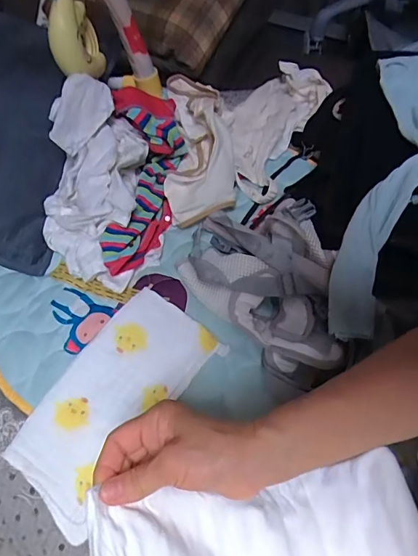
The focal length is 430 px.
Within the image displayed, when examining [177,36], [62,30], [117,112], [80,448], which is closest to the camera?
[80,448]

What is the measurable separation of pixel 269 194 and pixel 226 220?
0.263ft

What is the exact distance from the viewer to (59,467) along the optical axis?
469 mm

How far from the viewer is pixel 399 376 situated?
0.329m

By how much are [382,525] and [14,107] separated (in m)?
0.690

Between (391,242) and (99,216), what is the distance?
37.1cm

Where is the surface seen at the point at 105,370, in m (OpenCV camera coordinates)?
(-0.122, 0.110, 0.512)

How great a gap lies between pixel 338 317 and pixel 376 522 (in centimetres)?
20.5

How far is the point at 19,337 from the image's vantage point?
0.558 meters

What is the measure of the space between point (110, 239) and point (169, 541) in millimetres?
375

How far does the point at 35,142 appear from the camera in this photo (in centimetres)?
64.9

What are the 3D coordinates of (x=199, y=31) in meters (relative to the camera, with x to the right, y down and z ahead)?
(-0.016, -0.419, 0.742)

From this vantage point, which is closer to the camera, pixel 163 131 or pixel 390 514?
pixel 390 514

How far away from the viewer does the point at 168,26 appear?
0.732 meters

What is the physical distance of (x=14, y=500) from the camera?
483 millimetres

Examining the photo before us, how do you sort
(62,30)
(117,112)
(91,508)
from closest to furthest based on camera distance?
(91,508)
(62,30)
(117,112)

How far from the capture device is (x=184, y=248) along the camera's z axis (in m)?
0.629

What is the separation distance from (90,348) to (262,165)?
374 millimetres

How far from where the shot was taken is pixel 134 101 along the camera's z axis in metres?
0.613

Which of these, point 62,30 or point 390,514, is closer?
point 390,514

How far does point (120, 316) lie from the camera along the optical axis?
53.7cm

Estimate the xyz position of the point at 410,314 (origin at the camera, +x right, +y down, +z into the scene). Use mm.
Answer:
(246, 45, 526)

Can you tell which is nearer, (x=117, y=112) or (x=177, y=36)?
(x=117, y=112)
